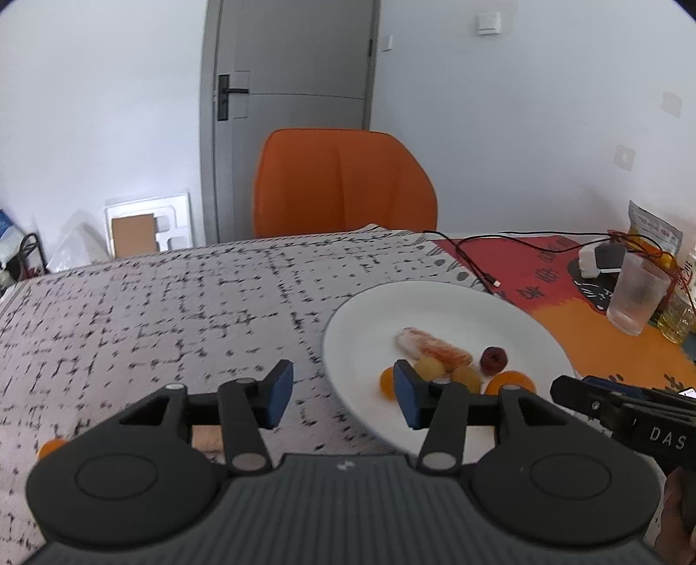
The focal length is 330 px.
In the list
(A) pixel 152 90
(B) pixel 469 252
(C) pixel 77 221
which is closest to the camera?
(B) pixel 469 252

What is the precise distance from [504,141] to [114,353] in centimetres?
105.8

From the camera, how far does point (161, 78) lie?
1073mm

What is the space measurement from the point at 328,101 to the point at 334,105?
0.04m

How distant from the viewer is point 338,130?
0.75 metres

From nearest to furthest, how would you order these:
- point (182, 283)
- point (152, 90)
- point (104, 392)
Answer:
1. point (104, 392)
2. point (182, 283)
3. point (152, 90)

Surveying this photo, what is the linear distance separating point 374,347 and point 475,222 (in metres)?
0.93

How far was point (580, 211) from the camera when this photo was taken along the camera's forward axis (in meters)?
0.65

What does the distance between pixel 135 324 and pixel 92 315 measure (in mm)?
71

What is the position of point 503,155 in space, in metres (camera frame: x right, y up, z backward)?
(0.488, 0.416, -0.855)

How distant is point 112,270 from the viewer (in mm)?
360

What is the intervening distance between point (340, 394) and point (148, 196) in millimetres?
1592

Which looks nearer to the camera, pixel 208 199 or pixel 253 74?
pixel 253 74

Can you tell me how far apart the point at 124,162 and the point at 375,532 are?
5.593ft

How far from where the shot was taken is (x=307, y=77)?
4.383 ft

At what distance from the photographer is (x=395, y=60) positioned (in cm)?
124.2

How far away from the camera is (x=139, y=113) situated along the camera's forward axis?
111.4cm

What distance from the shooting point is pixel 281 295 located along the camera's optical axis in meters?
0.34

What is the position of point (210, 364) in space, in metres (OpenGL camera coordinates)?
(-0.108, -0.059, -0.239)

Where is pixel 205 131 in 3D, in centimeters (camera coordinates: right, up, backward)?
(-65.6, 74.6, -129.1)

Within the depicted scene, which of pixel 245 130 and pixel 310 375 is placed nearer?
pixel 310 375

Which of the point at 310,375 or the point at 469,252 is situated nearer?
the point at 310,375

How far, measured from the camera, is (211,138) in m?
1.32
